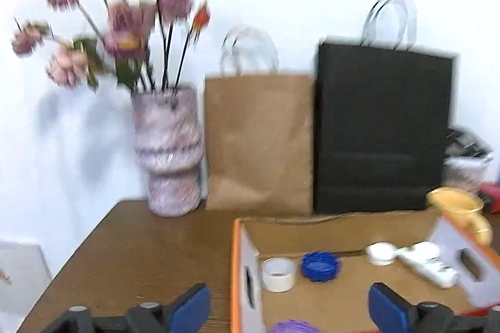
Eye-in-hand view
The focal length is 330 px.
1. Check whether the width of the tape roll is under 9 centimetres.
yes
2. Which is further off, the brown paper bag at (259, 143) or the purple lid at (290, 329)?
the brown paper bag
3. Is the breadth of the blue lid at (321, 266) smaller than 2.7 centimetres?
no
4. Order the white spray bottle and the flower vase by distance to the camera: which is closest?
the white spray bottle
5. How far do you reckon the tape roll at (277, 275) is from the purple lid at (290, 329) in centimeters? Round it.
about 11 centimetres
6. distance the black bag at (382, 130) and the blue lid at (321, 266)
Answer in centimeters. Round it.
about 28 centimetres
